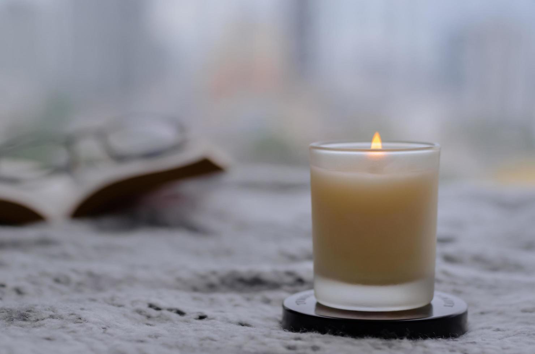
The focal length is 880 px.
Q: What gripper opening do I need for the lit candle at column 374, row 223? Reply in plain English.
A: My estimate is 2.6 inches.
Q: If you measured the longest edge of the lit candle at column 374, row 223 and of the glass jar rim at column 363, row 145, which would be greater? Reply in plain English.
A: It'd be the lit candle.
Q: Which of the round coaster at column 375, row 322 and the glass jar rim at column 363, row 145 is the camera farther from? Reply in plain English.
A: The farther one is the glass jar rim.
Q: Actual length of the round coaster at column 375, row 322, please. Reply in plain English.
A: Looks like 3.9 inches.
